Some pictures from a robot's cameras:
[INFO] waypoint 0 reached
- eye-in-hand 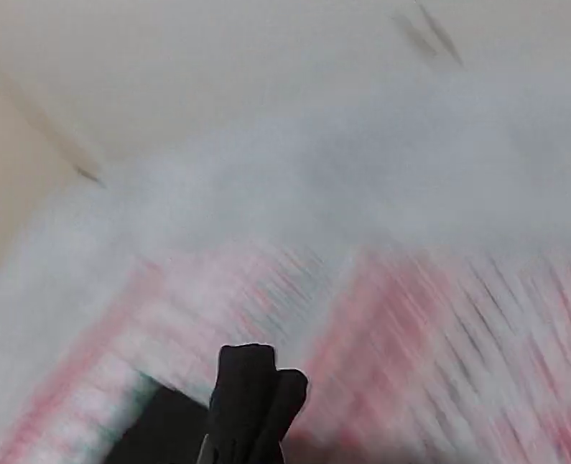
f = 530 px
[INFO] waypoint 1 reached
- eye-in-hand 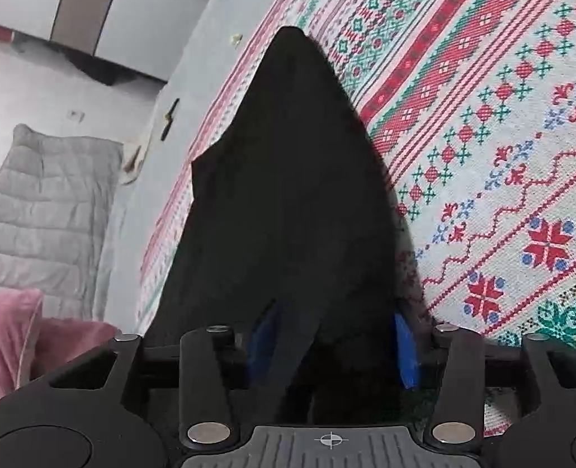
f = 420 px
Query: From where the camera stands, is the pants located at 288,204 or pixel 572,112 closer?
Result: pixel 572,112
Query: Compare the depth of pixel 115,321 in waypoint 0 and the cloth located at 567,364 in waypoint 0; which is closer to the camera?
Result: the cloth located at 567,364 in waypoint 0
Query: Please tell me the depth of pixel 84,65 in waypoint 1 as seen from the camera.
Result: approx. 2115 mm
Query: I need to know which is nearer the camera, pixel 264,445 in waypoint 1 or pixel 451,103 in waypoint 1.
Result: pixel 264,445 in waypoint 1
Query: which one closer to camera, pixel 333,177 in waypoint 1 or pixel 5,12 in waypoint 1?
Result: pixel 333,177 in waypoint 1
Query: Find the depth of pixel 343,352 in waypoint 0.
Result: approx. 237 mm
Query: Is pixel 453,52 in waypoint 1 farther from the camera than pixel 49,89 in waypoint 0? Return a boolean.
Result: false
